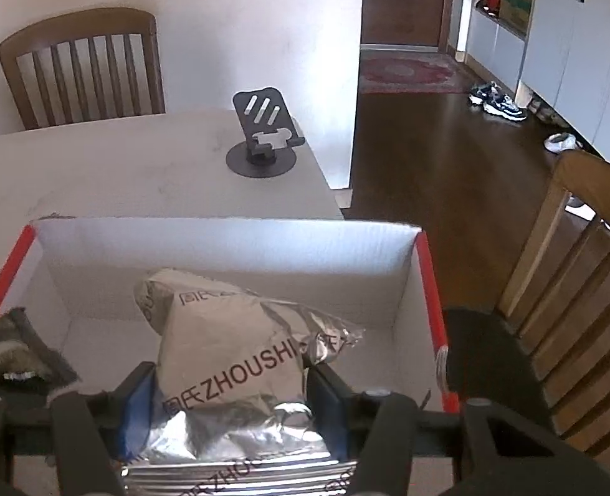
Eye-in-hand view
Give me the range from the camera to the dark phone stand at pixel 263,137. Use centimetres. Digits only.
48.9
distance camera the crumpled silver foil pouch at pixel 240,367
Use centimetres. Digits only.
12.4
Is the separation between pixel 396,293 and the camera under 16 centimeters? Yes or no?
No.
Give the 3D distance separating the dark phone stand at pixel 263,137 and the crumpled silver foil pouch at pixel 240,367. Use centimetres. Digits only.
39.5
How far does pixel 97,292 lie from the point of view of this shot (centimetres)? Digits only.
34.1
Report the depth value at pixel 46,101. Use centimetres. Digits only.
112.8
